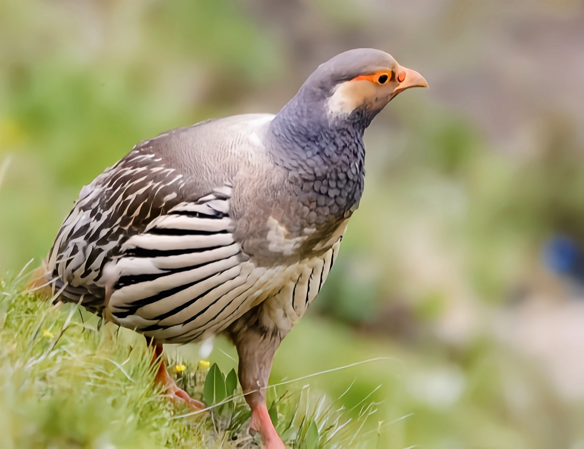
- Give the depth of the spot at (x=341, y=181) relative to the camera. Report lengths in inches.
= 26.4
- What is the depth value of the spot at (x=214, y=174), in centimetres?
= 67.8
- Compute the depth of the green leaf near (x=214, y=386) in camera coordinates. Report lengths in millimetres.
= 782
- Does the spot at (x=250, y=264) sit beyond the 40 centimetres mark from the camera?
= yes
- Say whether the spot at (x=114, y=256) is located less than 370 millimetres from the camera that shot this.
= no
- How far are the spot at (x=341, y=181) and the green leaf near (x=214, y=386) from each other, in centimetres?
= 23.1
